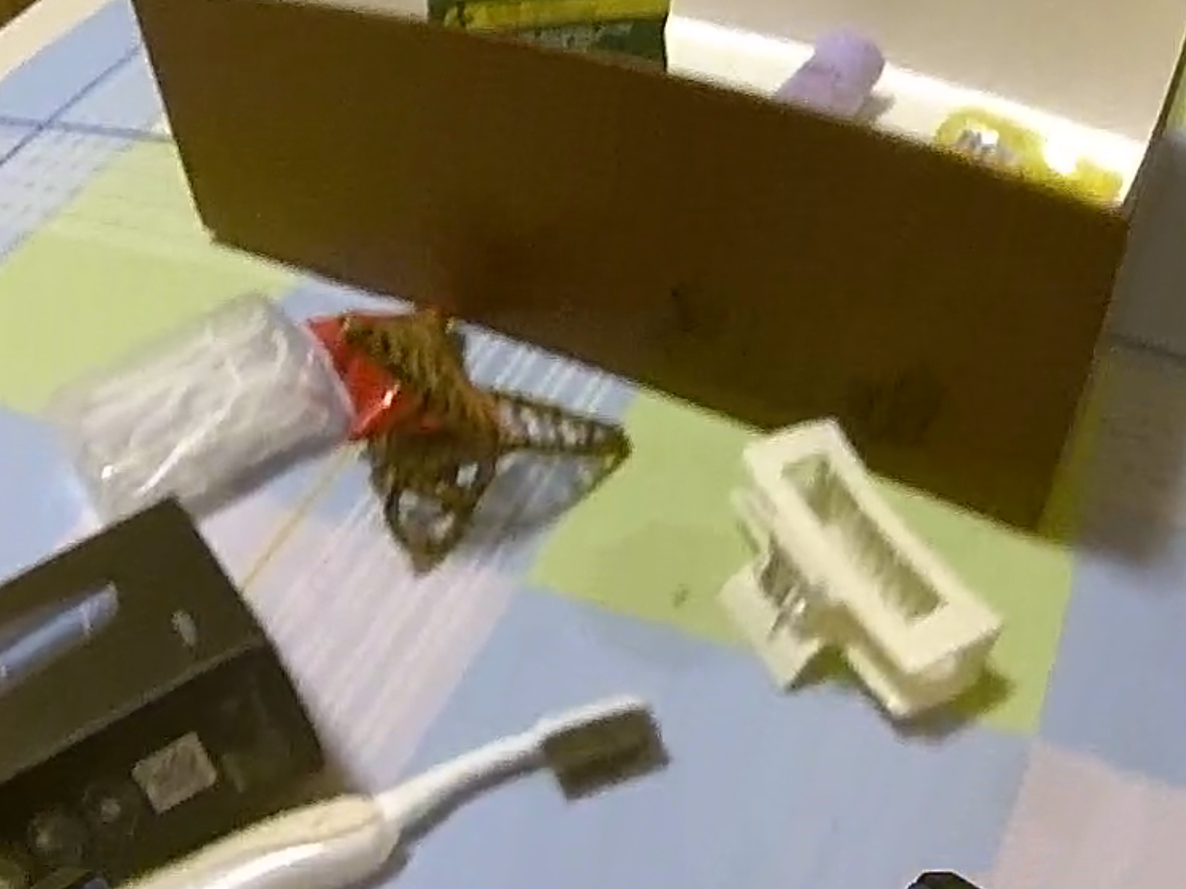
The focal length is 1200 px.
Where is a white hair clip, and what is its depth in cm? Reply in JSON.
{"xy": [859, 578], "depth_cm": 29.1}
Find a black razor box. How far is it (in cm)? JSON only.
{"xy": [47, 720], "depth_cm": 25.0}
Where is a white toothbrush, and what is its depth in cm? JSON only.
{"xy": [348, 832], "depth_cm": 27.7}
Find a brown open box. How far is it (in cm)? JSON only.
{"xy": [669, 240], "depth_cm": 32.7}
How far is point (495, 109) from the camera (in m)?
0.325
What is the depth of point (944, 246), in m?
0.273
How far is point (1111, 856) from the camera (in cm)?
26.4
